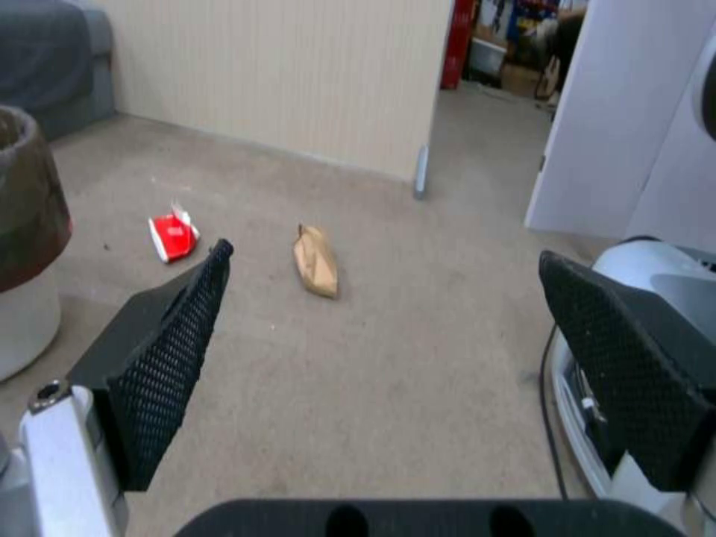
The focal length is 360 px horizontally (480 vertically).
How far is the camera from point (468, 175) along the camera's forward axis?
5.334 feet

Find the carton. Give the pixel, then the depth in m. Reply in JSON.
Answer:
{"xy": [171, 235], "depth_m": 0.856}

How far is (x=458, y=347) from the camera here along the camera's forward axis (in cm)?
77.5

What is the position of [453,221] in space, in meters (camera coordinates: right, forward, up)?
(0.315, 1.234, 0.122)

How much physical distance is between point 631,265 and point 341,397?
0.505 metres

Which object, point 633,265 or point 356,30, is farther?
point 356,30

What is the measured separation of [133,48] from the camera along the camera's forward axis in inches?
53.73

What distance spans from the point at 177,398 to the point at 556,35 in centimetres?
434.1

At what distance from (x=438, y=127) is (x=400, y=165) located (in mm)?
864

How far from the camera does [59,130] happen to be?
1187mm

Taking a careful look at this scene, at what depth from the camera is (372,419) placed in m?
0.606

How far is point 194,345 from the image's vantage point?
0.315ft

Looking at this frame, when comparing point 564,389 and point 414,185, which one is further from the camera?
point 414,185

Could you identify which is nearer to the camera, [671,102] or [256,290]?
[256,290]

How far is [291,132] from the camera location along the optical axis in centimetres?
142.5

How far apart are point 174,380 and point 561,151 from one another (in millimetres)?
1356

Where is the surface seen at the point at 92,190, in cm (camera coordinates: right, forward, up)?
(-73.5, 100.1, 16.6)

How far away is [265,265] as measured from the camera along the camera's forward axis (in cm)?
87.5
